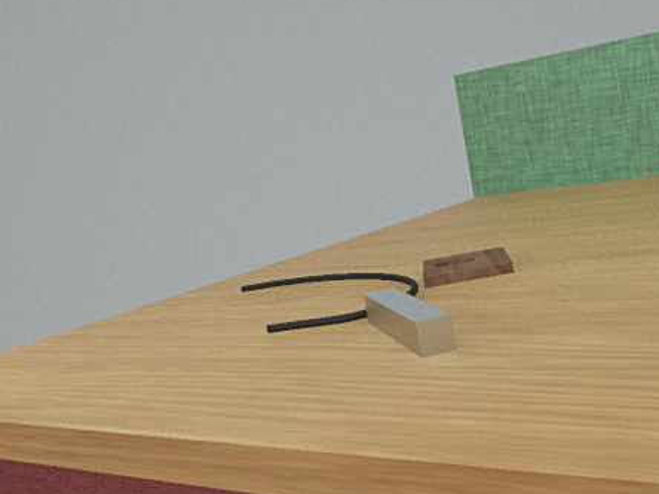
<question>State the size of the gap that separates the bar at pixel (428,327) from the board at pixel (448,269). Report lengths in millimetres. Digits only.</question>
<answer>97</answer>
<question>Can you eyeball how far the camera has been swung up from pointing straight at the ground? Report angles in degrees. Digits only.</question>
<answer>83</answer>
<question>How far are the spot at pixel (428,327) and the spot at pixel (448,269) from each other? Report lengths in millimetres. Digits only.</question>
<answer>244</answer>
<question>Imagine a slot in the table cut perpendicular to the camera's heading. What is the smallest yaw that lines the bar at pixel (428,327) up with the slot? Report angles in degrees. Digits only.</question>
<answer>79</answer>
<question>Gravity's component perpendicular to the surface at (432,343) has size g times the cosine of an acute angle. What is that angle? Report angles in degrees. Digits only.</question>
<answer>90</answer>
